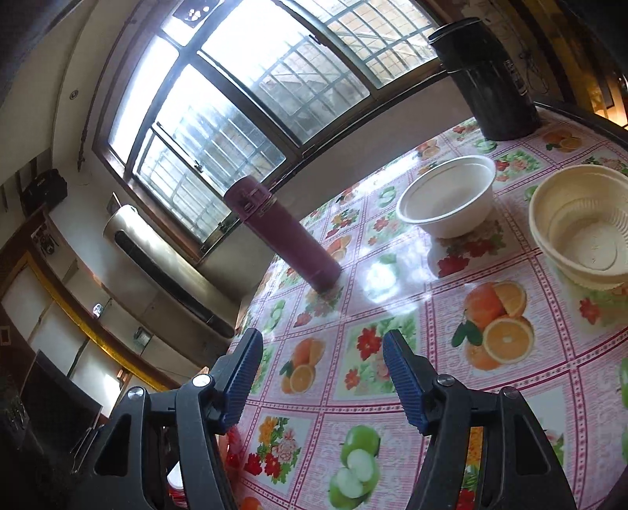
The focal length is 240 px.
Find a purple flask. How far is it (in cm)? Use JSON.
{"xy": [256, 206], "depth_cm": 33.2}
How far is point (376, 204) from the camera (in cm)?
50.6
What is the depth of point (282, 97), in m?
1.232
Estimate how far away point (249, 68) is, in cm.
109.1
